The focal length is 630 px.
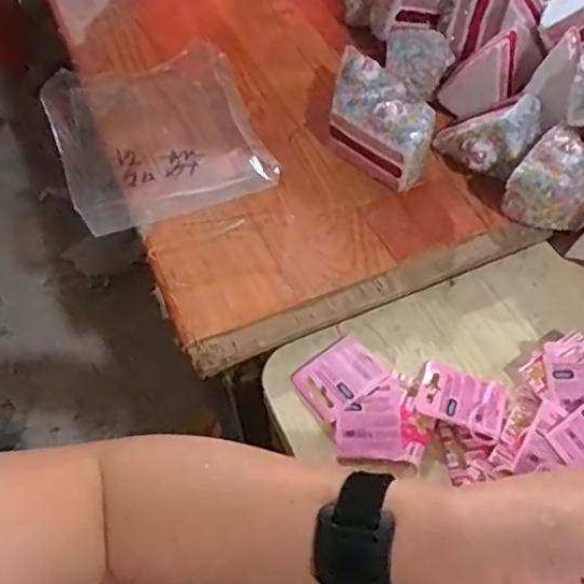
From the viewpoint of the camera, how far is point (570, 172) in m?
0.477

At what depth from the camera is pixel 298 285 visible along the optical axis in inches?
19.51

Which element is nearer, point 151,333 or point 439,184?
point 439,184

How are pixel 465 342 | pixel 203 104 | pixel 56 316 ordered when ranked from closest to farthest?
pixel 465 342
pixel 203 104
pixel 56 316

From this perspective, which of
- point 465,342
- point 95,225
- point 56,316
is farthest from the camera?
point 56,316

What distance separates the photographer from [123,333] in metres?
1.501

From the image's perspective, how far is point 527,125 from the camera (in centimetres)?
51.5

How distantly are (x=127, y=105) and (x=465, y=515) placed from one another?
51.8 centimetres

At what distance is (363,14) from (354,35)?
2.3 cm

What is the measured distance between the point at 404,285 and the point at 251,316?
0.404 ft

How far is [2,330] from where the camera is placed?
138.5cm

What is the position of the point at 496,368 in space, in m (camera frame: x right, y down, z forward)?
(0.152, 0.057, 0.472)

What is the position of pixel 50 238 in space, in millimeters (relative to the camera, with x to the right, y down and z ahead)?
(-557, -123, 1436)

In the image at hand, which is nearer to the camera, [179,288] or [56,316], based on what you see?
[179,288]

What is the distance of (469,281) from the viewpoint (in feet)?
1.682

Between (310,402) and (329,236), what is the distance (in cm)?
14.2

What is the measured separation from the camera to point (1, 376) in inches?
52.28

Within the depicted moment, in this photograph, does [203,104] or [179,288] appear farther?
[203,104]

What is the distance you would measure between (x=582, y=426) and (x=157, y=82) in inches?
19.39

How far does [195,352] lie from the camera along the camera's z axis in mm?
469

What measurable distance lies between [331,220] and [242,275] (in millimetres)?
91

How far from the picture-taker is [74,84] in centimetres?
64.2

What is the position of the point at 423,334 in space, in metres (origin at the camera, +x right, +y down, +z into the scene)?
(0.102, 0.033, 0.489)
